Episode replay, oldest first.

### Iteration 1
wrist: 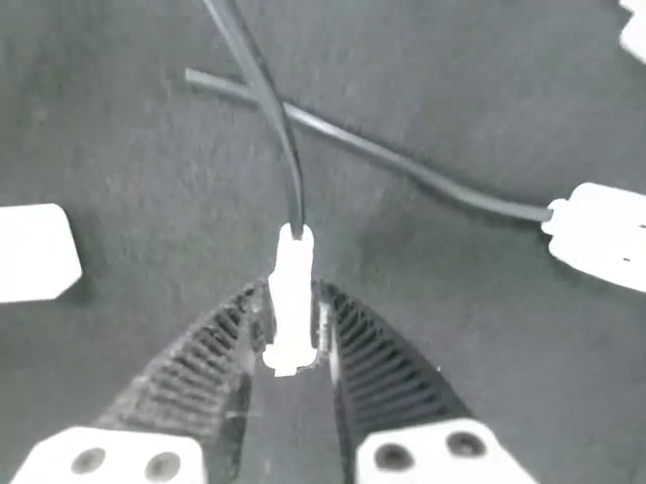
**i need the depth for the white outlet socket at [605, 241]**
Approximately 5.9 in.


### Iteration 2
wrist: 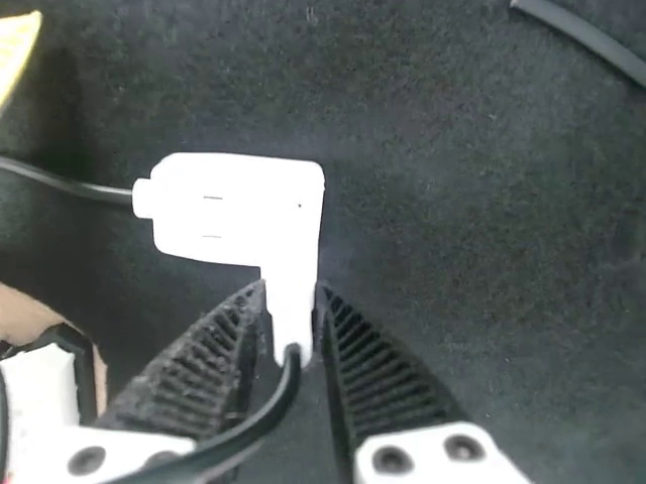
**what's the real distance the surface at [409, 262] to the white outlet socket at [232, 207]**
Approximately 2.5 in.

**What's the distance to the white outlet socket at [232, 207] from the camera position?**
Approximately 4.9 in.

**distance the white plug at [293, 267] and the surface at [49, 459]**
Approximately 2.7 in.

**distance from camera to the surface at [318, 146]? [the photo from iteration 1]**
Approximately 6.3 in.


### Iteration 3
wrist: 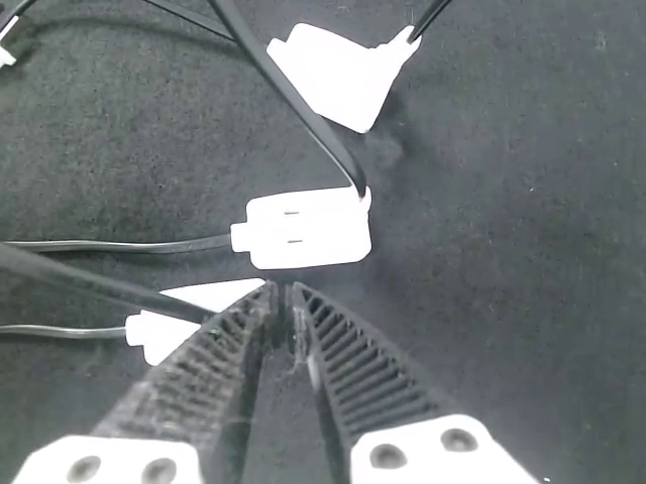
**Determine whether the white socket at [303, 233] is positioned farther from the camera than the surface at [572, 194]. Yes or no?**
No.

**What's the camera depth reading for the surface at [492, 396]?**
Approximately 7.6 in.


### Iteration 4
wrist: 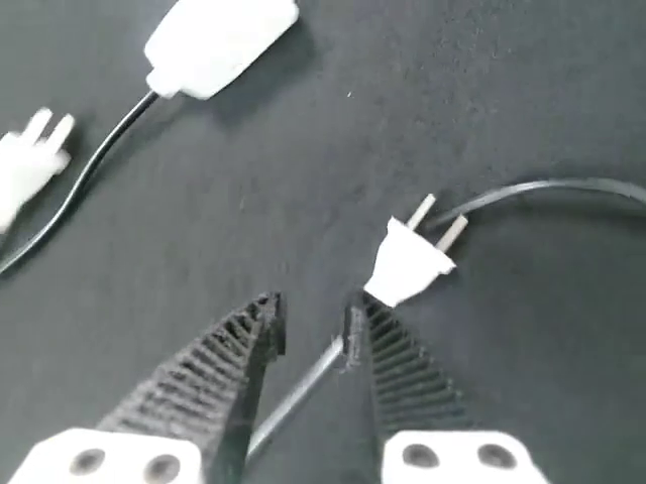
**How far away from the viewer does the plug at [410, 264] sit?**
Approximately 6.4 in.

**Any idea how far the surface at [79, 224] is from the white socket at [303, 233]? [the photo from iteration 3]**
Approximately 3.8 in.

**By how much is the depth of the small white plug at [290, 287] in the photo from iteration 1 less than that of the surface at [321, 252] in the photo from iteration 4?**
2.0 in.


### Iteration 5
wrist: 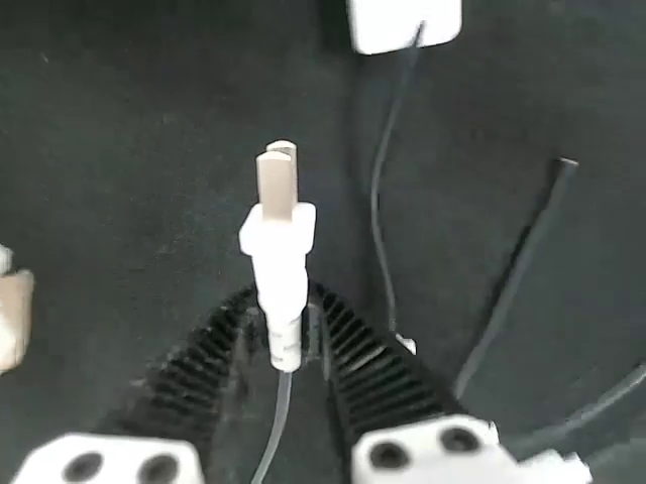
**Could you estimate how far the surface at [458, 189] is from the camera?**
Approximately 7.3 in.

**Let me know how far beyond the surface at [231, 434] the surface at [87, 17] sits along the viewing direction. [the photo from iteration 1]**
Approximately 2.4 in.

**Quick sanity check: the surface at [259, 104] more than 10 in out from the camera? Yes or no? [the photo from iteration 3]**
No.


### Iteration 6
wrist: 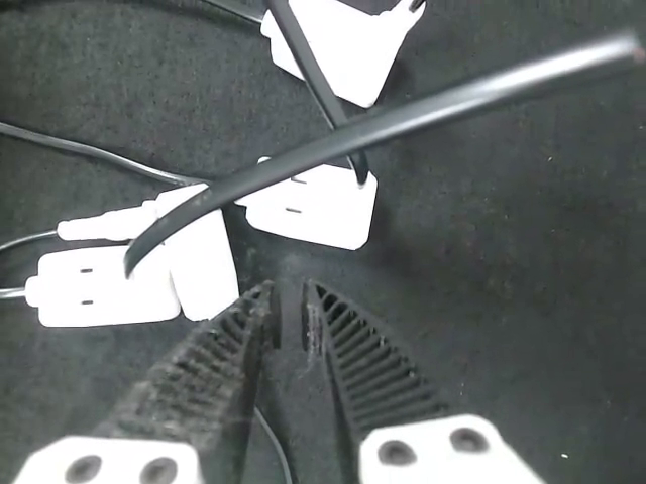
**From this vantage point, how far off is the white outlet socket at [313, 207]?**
Approximately 6.7 in.

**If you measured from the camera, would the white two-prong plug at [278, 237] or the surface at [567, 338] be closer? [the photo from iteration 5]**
The white two-prong plug at [278, 237].

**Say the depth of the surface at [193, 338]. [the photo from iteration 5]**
Approximately 4.1 in.

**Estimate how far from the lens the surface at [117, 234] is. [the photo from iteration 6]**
Approximately 6.8 in.

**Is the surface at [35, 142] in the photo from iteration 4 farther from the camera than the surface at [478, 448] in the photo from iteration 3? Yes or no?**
Yes.

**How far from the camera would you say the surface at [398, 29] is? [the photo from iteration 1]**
Approximately 5.8 in.

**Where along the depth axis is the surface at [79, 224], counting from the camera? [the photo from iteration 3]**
Approximately 7.6 in.

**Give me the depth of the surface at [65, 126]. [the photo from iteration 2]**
Approximately 5.5 in.

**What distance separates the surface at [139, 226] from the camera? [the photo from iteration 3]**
Approximately 7.7 in.

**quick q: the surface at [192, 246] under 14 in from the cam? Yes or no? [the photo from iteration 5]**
Yes.

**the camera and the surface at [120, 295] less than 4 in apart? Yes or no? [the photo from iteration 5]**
No.

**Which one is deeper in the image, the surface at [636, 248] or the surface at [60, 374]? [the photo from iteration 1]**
The surface at [60, 374].

